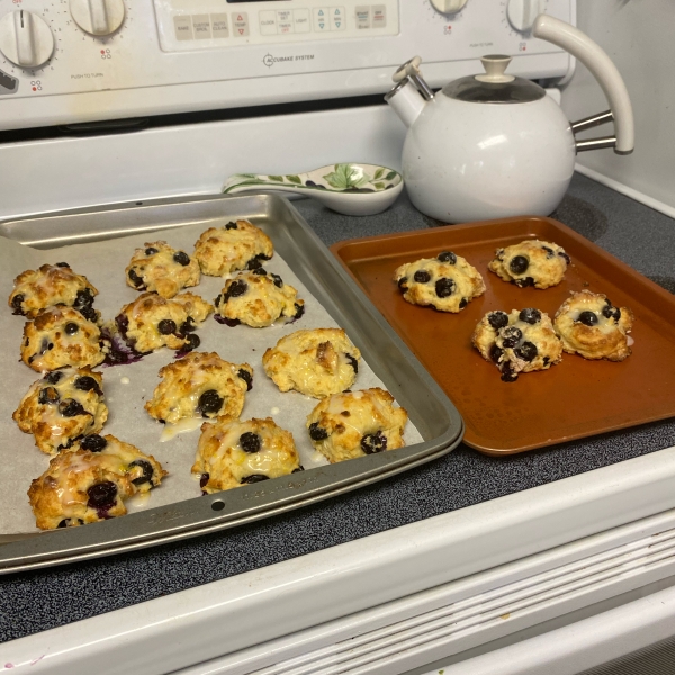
4 inches: is the kettle spout @ (408,91) wider than that? Return a boolean.
false
which one closer to camera, the blueberry scone @ (91,483) or the kettle lid knob @ (495,69)?
blueberry scone
Along the viewing direction, how far away is the kettle spout @ (408,91)? Report lengths in inches. Leave out the unit.
38.1
In the real world, how wide is the kettle lid knob @ (495,69)? Report lengths in inches. Leave out the unit.
1.4
Depth estimate for the white tea kettle, please. Report lengths in inches. Leave out the unit.
36.3
How far is the white tea kettle @ (500,134) to the blueberry scone @ (91,483)? Report lengths in inches. Leave out the unit.
19.4
Please estimate the real-world length of the kettle handle, taking its longest visible dimension. Report lengths in inches. Leave out the unit.
6.0
